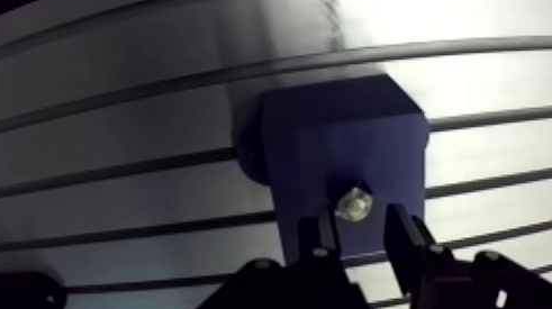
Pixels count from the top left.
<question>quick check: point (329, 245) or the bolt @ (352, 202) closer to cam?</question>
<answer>Should be point (329, 245).</answer>
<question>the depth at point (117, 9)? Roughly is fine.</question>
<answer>About 24cm.</answer>
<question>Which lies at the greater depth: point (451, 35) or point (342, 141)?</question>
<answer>Looks like point (451, 35).</answer>
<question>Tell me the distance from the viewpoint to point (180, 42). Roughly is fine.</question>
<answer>24cm or so.</answer>
